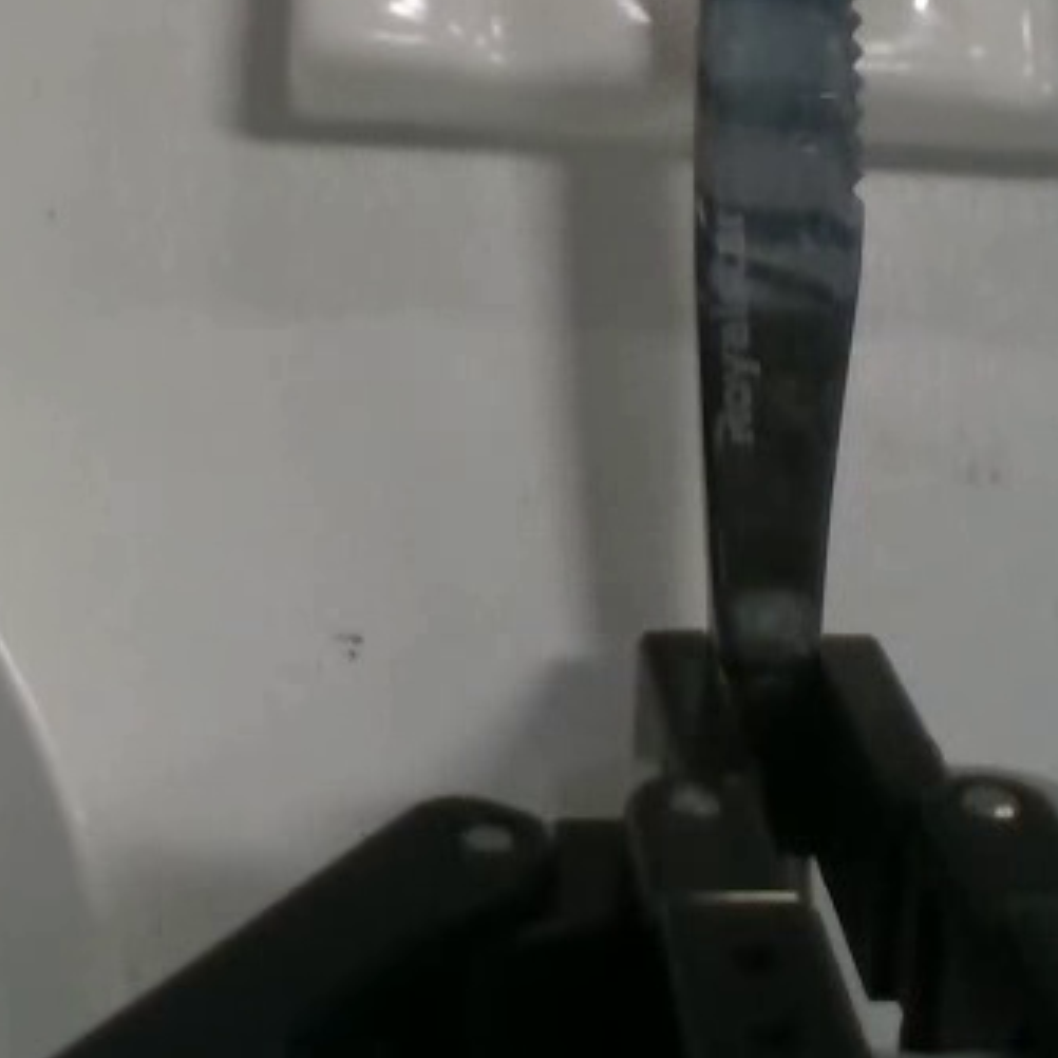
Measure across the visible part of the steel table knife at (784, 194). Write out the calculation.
True size ≈ 1.5 cm
Edges: (695, 194), (856, 194)
Size in pixels = 856 - 695 = 161 px
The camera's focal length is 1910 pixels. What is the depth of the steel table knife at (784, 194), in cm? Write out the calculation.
Distance = focal length * true size / size in pixels = 1910 * 1.5 / 161 = 17.8 cm
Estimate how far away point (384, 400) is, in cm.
20.8
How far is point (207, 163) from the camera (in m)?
0.208
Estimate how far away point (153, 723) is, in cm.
20.3
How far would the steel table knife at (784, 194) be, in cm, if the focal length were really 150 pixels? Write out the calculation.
Distance = focal length * true size / size in pixels = 150 * 1.5 / 161 = 1.4 cm
